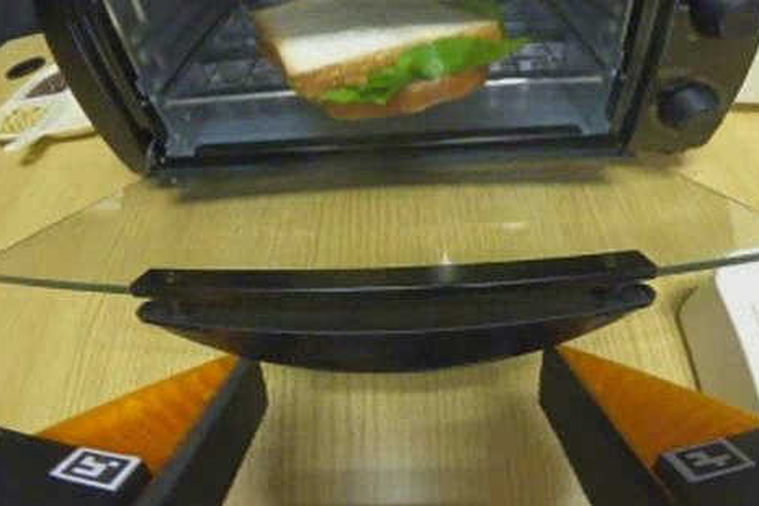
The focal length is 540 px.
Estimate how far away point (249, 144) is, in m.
0.305
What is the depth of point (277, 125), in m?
0.314
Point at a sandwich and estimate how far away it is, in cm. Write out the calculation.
Position in the image: (381, 53)
Endpoints: (280, 66), (505, 32)
Span in pixels = √((505 - 280)² + (66 - 32)²) = 228 px
True span ≈ 12.0 cm
Distance = focal length × true span / span in pixels = 540 × 12.0 / 228 = 28.4 cm
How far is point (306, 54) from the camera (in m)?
0.270
